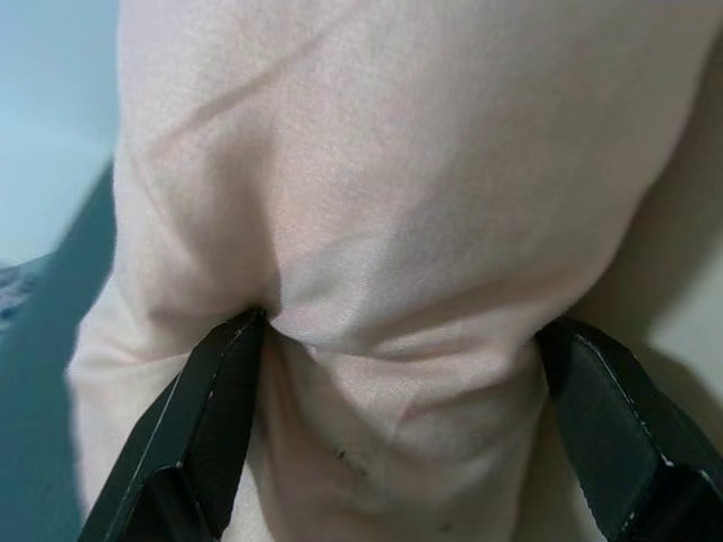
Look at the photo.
Query: What distance separates the spot at (x=359, y=188) from the spot at (x=425, y=465)?
A: 63 millimeters
B: 106 millimeters
Result: A
Query: Guess how far the spot at (x=542, y=331) is from the lens.
A: 92 millimeters
B: 139 millimeters
Result: A
Query: How far from the camera would you say the spot at (x=359, y=188) is?
A: 296 millimeters
B: 139 millimeters
C: 66 millimeters
Result: C
Query: distance the spot at (x=226, y=279) and the spot at (x=542, y=331)
A: 30 millimeters
B: 64 millimeters
Result: B
Query: Is the camera more than 50 millimeters away from the spot at (x=226, y=279)?
A: Yes
B: No
Result: A
Query: Along the viewing direction, how far away is the spot at (x=576, y=461)?
A: 163 millimeters
B: 87 millimeters
C: 307 millimeters
D: 576 millimeters
Result: B
Query: What's the distance to the spot at (x=368, y=375) from the camera position?
A: 179 millimeters
B: 24 millimeters
C: 91 millimeters
D: 47 millimeters
Result: C
